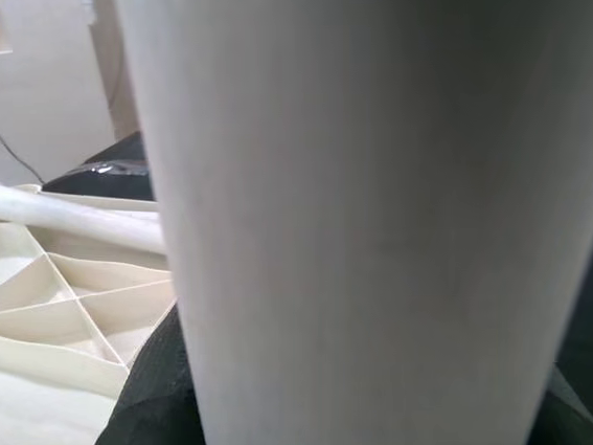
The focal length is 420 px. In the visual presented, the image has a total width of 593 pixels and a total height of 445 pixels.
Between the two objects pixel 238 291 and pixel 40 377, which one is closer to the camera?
pixel 238 291

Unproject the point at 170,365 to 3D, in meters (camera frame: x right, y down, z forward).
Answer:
(-0.019, 0.021, 0.063)

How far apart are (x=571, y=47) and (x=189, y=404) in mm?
64

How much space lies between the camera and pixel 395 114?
4.3cm

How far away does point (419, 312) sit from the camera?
0.171ft

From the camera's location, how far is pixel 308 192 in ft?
0.154

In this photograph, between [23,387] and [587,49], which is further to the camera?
[23,387]

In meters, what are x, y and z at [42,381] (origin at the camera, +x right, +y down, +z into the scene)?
(-0.126, 0.079, 0.208)

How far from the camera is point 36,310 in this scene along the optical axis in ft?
0.823

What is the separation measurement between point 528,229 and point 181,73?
43 millimetres

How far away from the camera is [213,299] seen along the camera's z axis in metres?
0.058

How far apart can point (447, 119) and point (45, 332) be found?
0.893ft

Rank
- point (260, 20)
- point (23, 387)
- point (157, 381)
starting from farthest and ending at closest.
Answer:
point (23, 387), point (157, 381), point (260, 20)

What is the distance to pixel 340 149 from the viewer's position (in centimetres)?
4.4

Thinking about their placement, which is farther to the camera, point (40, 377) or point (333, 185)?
point (40, 377)

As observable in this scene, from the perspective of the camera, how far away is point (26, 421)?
18.4cm

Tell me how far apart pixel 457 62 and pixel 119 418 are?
0.061m

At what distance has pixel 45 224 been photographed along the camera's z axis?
1.105 ft

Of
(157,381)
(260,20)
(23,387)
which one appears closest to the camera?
(260,20)

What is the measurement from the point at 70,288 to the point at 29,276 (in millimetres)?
28

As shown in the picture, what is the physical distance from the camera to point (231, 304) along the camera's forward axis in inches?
2.22

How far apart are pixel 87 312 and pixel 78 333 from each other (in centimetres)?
1.3

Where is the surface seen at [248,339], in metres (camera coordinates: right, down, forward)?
(-0.007, 0.016, 0.058)
